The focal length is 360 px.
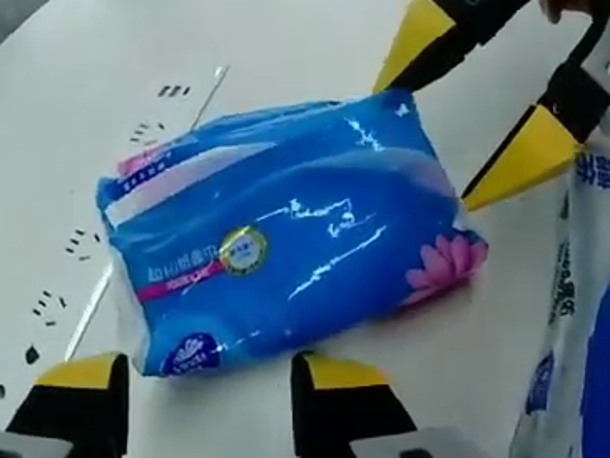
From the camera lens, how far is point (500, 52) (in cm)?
20.6

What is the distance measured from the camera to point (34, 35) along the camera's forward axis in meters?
0.395

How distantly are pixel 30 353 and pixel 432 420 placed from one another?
19.5cm

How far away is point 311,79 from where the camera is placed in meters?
0.211

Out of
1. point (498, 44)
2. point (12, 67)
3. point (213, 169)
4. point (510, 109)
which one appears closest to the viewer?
point (213, 169)

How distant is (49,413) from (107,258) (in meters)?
0.119

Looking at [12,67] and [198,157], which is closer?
[198,157]

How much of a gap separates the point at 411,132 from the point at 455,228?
35 mm

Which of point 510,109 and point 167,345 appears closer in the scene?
point 167,345

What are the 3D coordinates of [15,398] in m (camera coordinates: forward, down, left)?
(0.127, 0.099, 0.146)

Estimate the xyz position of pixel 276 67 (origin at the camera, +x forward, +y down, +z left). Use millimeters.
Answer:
(222, -108, 16)

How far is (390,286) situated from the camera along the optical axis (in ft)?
0.375

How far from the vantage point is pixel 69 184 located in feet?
0.644

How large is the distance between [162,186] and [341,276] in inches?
2.61

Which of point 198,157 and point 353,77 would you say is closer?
point 198,157

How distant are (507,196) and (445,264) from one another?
3.2 cm

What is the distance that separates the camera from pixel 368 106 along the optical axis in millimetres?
117

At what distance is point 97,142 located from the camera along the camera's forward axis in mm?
212

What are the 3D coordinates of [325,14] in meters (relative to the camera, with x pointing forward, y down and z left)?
(0.252, -0.172, -0.025)

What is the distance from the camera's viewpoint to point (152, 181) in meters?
0.111

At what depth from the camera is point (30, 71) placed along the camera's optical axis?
31.5 centimetres

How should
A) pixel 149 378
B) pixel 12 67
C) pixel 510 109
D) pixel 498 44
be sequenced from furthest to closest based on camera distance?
pixel 12 67 → pixel 498 44 → pixel 510 109 → pixel 149 378

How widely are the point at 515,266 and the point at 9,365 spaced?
262 mm
